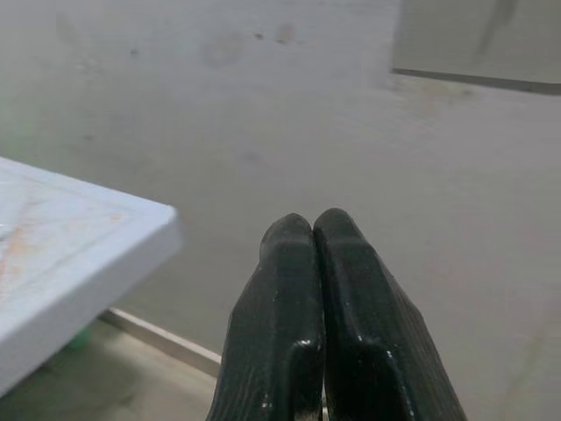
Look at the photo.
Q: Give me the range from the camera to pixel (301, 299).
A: 61 millimetres
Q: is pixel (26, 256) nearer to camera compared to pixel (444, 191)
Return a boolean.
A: true
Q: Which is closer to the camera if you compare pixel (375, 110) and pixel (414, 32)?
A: pixel (414, 32)
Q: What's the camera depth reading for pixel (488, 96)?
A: 414 millimetres
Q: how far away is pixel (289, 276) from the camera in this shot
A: 66 millimetres
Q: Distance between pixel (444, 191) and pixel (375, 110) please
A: 148 millimetres
